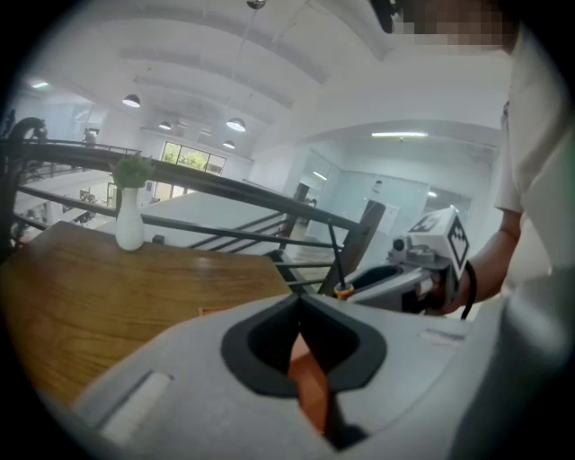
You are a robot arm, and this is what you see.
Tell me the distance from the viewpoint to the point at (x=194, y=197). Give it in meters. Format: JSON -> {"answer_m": 1.69}
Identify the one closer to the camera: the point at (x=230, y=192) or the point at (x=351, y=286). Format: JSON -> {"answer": "point at (x=351, y=286)"}
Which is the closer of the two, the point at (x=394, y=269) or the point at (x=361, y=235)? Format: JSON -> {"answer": "point at (x=394, y=269)"}
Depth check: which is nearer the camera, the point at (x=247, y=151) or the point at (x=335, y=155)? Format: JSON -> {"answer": "point at (x=335, y=155)"}
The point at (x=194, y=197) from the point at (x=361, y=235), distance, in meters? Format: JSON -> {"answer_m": 2.27}
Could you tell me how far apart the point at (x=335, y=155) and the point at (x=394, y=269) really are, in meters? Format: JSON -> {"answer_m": 4.79}
